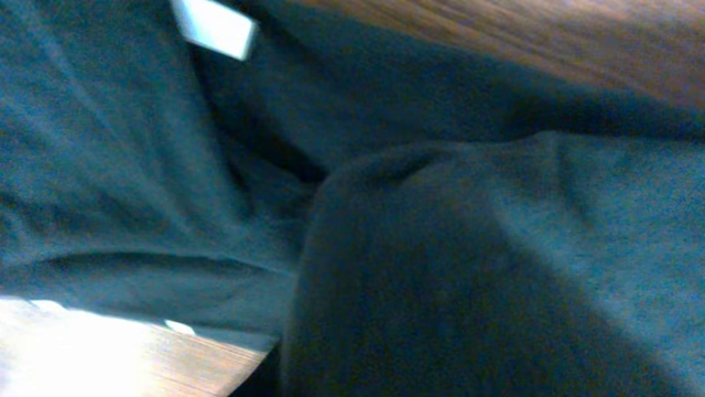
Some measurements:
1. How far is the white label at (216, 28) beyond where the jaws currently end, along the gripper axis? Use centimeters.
5.8
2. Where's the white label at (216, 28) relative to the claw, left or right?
left
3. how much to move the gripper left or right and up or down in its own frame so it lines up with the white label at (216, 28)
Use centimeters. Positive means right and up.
-4.4, 7.3
